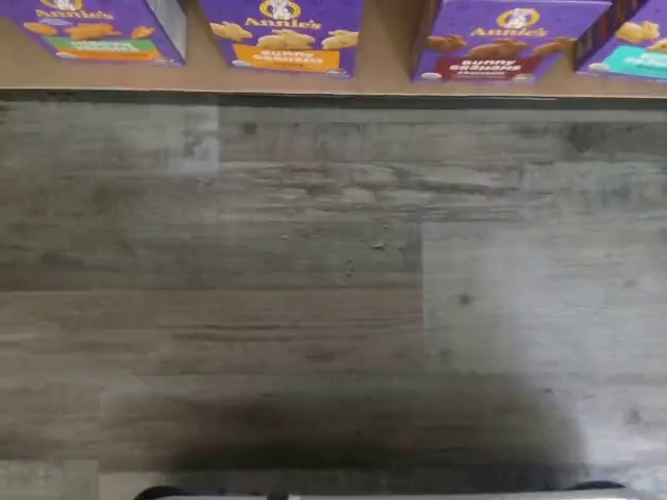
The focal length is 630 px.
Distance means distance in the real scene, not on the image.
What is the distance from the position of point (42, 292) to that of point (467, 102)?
1.840ft

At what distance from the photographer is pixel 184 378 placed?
750 millimetres

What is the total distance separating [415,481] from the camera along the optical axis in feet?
2.466

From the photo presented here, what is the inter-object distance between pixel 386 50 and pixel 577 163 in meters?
0.275

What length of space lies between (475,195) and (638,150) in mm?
208

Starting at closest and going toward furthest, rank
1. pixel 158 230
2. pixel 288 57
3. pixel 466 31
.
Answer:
pixel 466 31, pixel 288 57, pixel 158 230

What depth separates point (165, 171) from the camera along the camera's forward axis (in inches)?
29.96

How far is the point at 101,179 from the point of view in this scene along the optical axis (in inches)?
29.87

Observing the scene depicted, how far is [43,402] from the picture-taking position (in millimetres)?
745

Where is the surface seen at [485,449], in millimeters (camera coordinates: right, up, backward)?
(171, -225, -756)

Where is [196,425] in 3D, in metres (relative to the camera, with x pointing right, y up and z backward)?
(-0.173, -0.195, -0.748)

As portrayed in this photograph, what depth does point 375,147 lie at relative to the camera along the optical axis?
770 mm

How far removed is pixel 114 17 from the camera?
1.851 ft

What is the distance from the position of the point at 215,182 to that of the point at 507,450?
476 mm

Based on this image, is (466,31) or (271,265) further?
(271,265)

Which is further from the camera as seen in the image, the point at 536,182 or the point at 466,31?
the point at 536,182

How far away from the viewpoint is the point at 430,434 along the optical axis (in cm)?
75.5

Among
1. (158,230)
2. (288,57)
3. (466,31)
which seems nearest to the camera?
(466,31)

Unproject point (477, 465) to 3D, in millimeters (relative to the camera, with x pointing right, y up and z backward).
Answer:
(162, -243, -755)

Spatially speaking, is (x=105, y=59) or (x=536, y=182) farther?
(x=536, y=182)

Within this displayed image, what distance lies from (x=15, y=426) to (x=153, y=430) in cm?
16.2

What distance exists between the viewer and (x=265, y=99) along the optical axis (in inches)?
30.27

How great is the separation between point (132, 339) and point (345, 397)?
0.263 meters
